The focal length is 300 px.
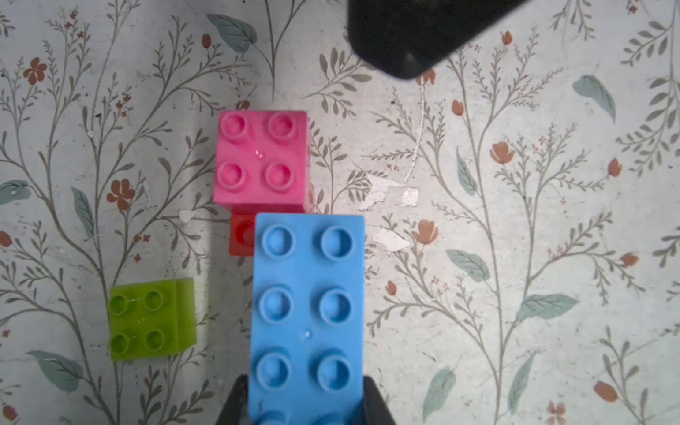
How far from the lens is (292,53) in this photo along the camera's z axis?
171 millimetres

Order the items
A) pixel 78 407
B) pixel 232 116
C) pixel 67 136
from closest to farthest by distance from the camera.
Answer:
pixel 232 116, pixel 78 407, pixel 67 136

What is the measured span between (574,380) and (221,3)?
0.872 feet

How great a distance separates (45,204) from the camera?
15.3 cm

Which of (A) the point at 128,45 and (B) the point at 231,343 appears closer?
(B) the point at 231,343

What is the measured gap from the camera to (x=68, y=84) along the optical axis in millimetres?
164

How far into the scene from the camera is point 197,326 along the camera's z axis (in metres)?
0.146

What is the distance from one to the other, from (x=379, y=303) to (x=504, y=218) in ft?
0.251

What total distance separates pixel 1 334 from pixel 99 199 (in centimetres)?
8.3

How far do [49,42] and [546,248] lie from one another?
11.81 inches

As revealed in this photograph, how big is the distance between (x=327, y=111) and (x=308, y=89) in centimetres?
1.6

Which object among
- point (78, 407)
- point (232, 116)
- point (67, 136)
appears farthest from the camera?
point (67, 136)

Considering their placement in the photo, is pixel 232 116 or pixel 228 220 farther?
pixel 228 220

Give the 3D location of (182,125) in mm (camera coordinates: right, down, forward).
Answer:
(-89, -46, 162)

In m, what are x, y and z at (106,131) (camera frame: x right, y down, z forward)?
(-0.133, -0.043, 0.161)

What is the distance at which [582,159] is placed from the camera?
0.166 metres

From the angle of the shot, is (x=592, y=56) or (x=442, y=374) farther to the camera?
(x=592, y=56)

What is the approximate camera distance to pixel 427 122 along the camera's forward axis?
0.167 metres

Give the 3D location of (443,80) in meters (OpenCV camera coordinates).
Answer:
(0.056, -0.067, 0.171)

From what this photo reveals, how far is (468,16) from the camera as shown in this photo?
49 mm

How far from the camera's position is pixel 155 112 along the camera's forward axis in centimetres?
16.3

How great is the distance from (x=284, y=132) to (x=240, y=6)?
120 mm

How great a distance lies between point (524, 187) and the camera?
0.163 metres
